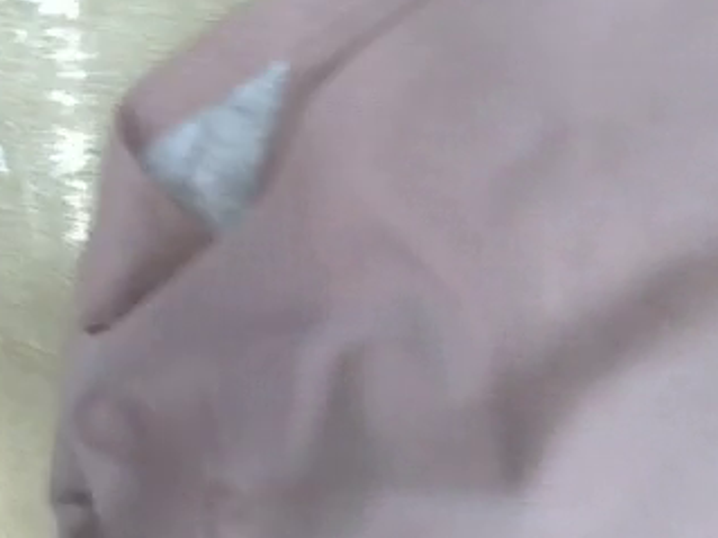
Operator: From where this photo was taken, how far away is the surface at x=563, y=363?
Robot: 16.3 cm.
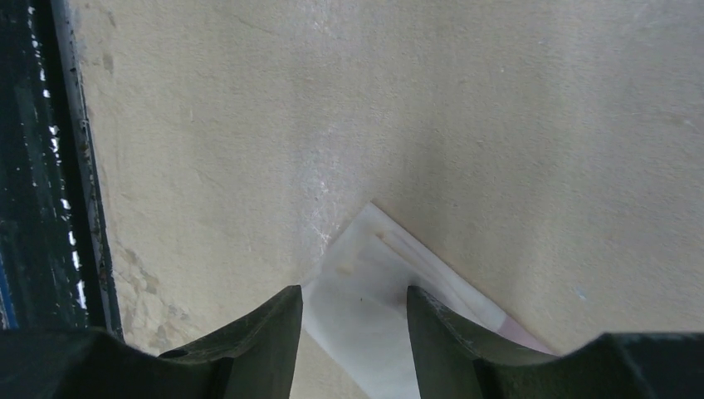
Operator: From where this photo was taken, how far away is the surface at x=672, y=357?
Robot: 3.2 cm.
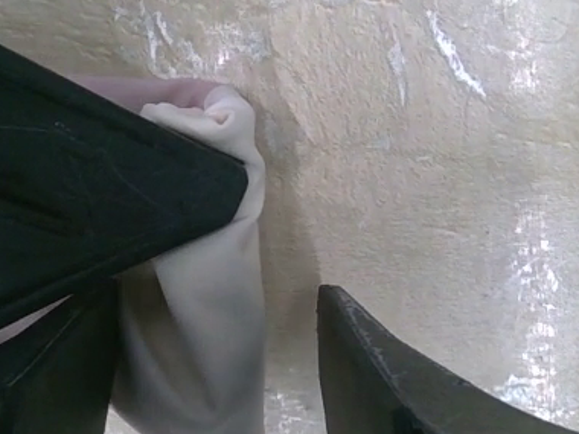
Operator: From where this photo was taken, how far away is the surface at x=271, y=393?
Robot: 16.9 cm.
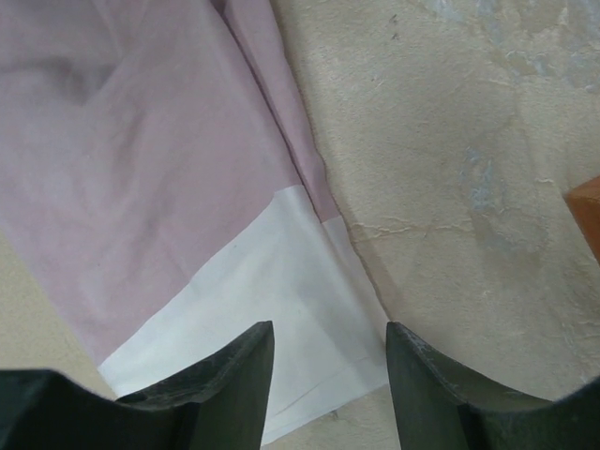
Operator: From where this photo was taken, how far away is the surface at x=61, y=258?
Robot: 21.4 cm.
